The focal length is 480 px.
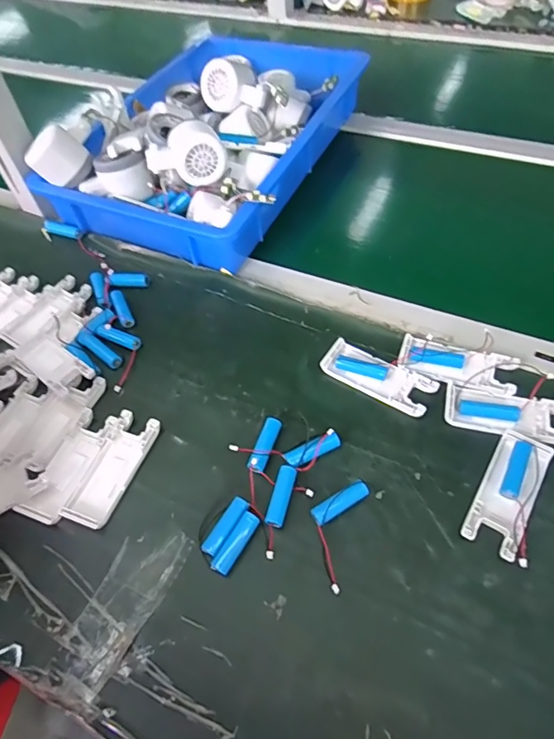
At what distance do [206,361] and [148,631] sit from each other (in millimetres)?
243

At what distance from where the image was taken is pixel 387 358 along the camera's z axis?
47.3 cm

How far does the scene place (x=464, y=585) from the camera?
0.355 m

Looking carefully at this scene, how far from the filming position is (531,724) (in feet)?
0.994

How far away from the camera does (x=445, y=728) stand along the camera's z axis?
0.306 meters

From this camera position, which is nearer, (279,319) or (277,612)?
(277,612)

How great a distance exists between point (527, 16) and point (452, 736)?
1103 millimetres

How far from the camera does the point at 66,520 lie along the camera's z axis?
0.403 meters

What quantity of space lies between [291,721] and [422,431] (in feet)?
0.793

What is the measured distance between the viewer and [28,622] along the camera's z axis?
36.2 centimetres

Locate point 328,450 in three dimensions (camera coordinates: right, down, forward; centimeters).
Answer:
(4.5, 7.0, 41.5)

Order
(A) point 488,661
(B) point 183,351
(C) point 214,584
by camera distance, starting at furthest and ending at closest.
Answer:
1. (B) point 183,351
2. (C) point 214,584
3. (A) point 488,661

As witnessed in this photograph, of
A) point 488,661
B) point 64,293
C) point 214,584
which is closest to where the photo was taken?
point 488,661

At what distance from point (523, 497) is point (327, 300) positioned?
0.872 feet

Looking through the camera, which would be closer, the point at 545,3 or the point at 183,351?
the point at 183,351

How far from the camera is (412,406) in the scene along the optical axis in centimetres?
43.2

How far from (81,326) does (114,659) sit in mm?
320

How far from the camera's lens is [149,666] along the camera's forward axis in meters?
0.341

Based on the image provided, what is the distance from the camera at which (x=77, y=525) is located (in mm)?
401

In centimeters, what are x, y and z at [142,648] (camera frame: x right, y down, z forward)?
(-9.7, 20.2, 34.7)

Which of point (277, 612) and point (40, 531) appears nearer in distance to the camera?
point (277, 612)

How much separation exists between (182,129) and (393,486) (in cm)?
42.1

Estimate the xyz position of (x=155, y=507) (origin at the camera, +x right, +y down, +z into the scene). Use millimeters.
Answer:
(-103, 118, 407)
